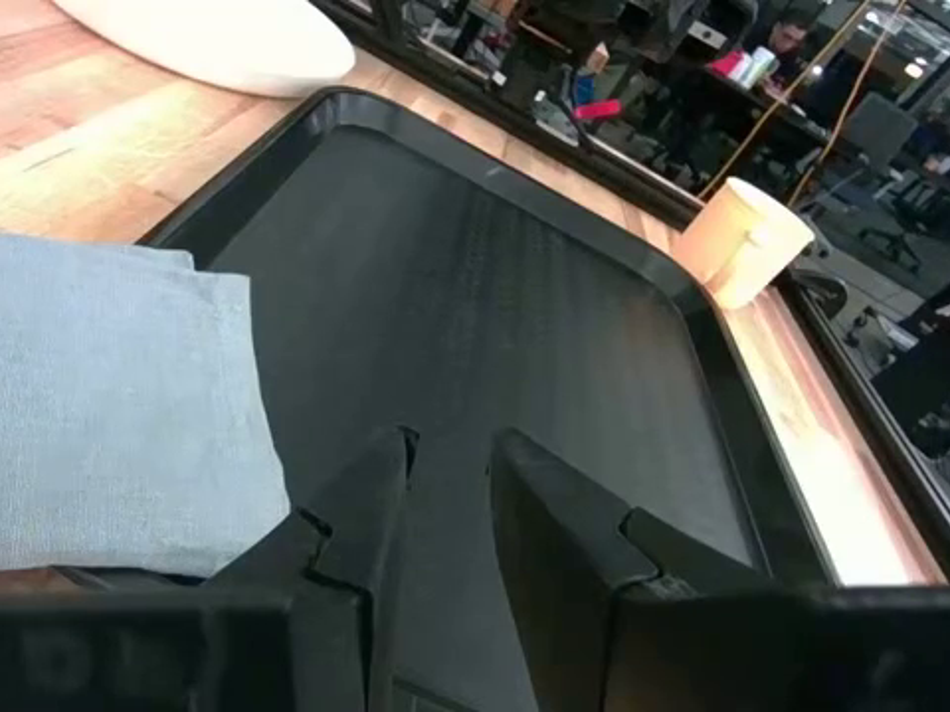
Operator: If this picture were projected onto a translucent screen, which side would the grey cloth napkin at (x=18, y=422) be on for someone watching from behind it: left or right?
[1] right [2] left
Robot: 1
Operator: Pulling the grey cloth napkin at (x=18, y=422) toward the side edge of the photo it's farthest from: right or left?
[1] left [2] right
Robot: 2
